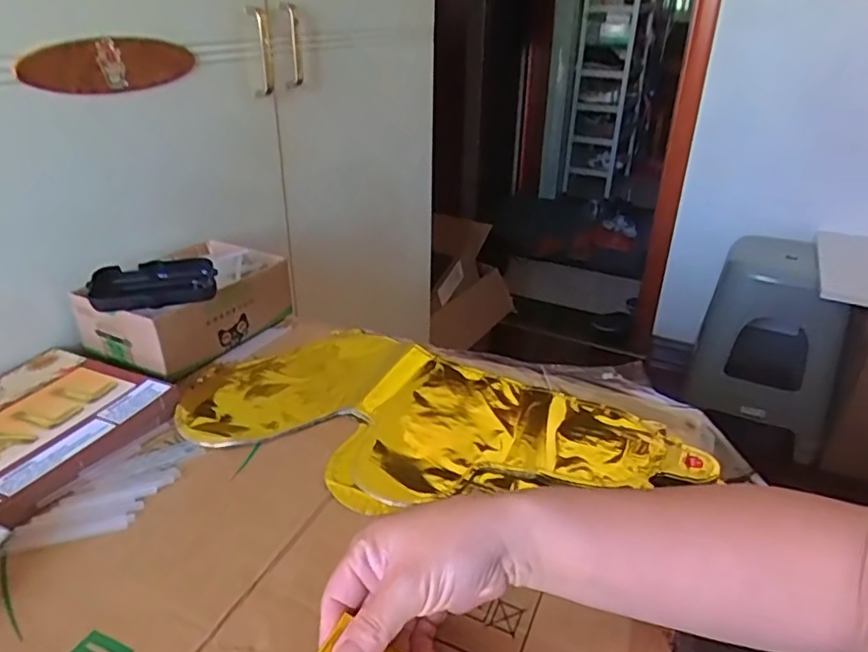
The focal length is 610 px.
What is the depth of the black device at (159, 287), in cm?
58.0
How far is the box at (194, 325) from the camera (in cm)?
64.6
